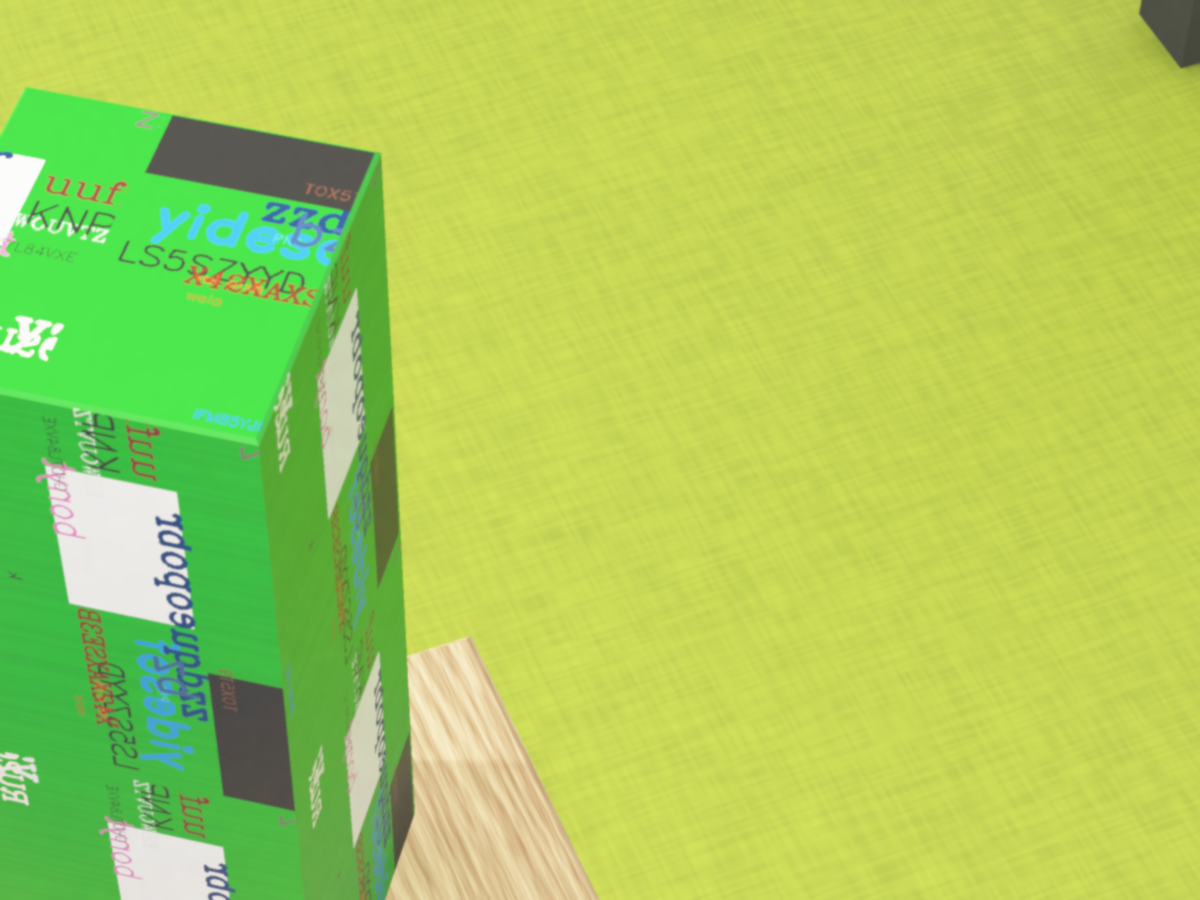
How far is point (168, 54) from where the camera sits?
2157mm

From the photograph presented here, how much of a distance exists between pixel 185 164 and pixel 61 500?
65mm

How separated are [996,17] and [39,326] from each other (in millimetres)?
1684

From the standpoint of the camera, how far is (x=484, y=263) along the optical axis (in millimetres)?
2039

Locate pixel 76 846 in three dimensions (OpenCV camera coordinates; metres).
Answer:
(-0.104, 0.079, 0.660)

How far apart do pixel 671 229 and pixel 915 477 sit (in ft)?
0.80

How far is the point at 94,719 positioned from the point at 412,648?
122.3 centimetres

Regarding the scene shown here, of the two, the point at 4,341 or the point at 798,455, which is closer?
the point at 4,341

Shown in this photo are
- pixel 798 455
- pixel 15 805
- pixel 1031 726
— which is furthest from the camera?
pixel 798 455

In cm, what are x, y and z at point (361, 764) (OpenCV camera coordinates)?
(-4.9, 6.5, 68.3)

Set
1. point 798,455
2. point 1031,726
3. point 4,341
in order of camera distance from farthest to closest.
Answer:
point 798,455 > point 1031,726 > point 4,341

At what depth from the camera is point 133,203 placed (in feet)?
1.92

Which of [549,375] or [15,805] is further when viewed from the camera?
[549,375]

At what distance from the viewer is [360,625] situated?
0.66 meters

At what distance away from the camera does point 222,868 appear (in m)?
0.65

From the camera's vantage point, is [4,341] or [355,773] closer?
[4,341]

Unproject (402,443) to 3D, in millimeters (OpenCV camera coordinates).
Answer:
(-115, -4, 1943)

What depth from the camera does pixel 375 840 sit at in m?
0.71

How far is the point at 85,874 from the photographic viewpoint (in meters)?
0.67

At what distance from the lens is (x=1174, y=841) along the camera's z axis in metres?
1.77

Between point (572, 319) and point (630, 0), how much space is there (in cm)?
29.0

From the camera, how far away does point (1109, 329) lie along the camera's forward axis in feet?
6.59

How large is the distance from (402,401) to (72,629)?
136.3cm
